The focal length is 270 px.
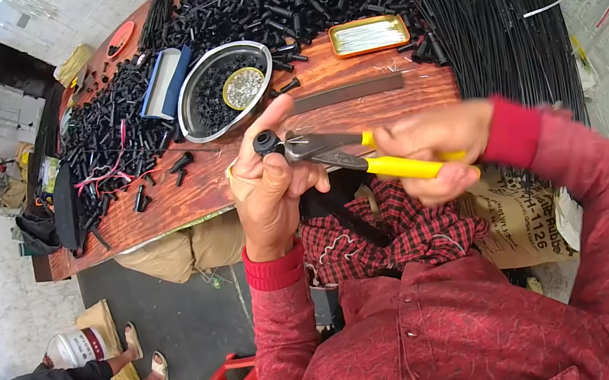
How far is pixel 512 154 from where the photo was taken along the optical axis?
198mm

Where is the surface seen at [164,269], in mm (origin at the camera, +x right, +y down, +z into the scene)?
(-596, 325, 983)

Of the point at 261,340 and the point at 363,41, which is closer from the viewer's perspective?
the point at 261,340

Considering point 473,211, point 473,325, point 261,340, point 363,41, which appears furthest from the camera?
point 473,211

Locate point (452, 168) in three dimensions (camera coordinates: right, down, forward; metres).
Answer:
(0.111, -0.017, 0.179)

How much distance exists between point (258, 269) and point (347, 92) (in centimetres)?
33.4

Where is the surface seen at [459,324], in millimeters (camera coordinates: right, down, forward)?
(143, 127, 195)

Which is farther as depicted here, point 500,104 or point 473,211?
point 473,211

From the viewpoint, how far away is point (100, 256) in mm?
661

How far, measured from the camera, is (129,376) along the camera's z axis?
1.690 m

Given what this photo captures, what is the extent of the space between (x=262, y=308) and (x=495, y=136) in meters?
0.324

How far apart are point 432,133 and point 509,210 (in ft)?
2.363

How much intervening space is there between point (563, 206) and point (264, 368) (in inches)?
24.55

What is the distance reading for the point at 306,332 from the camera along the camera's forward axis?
33.6 cm

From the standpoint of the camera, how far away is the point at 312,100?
18.35 inches

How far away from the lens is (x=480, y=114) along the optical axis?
0.197 metres

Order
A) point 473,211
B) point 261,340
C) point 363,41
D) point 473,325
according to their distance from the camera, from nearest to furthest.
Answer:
point 473,325 → point 261,340 → point 363,41 → point 473,211

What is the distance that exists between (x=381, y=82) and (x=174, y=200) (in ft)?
1.589

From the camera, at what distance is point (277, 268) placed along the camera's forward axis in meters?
0.284

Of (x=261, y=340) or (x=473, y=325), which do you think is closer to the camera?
(x=473, y=325)

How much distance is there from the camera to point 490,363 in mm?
134

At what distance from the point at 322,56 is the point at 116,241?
702mm

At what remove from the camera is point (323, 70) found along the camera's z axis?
1.529 feet
